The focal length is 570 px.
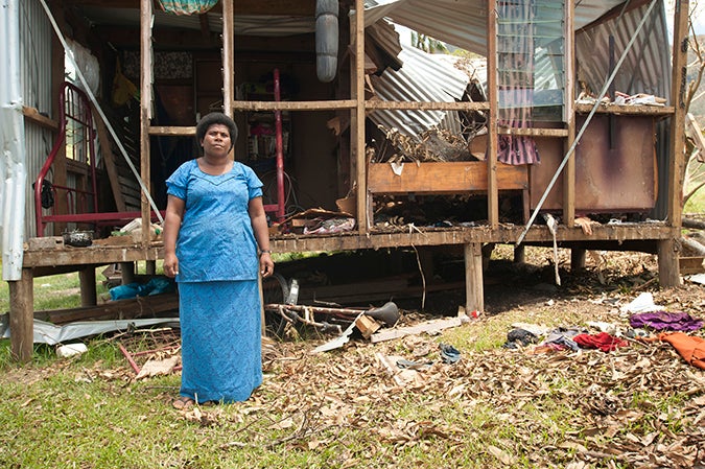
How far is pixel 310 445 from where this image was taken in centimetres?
337

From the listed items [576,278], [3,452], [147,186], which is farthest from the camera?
[576,278]

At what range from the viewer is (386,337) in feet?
19.0

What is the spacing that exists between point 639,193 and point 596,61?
225 cm

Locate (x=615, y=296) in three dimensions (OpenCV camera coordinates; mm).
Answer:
(3244, 760, 7016)

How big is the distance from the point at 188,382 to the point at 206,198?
1344 mm

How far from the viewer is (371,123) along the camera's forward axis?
8.22m

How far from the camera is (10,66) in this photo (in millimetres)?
5379

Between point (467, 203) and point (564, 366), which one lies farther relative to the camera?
point (467, 203)

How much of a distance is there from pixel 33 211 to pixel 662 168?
24.3 feet

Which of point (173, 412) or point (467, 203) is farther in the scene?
point (467, 203)

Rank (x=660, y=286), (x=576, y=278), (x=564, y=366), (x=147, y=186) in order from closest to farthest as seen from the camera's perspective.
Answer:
(x=564, y=366) < (x=147, y=186) < (x=660, y=286) < (x=576, y=278)

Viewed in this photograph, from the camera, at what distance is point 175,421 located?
12.5 ft

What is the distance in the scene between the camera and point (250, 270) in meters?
4.12

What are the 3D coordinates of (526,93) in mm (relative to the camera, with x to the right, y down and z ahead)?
(1972, -1594, 6434)

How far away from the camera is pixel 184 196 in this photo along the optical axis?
13.0 feet

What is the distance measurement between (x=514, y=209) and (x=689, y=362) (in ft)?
11.0

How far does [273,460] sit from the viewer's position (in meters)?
3.25

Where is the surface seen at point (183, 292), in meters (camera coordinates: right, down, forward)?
(-1.20, 0.41, 4.03)

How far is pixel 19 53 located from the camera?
5.59 m

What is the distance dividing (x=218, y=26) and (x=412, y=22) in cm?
280

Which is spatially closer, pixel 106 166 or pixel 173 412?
pixel 173 412

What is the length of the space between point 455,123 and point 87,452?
21.7 feet
